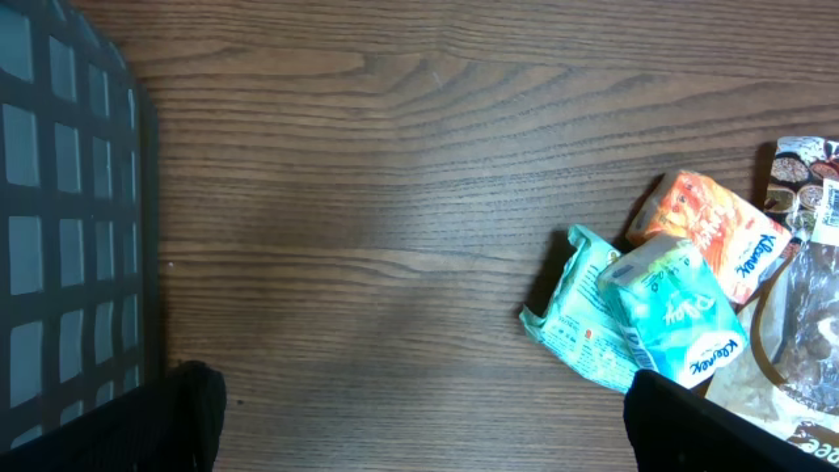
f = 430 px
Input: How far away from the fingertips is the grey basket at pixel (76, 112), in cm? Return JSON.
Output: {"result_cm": 17.6}
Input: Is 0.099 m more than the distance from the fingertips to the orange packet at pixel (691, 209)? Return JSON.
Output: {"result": false}
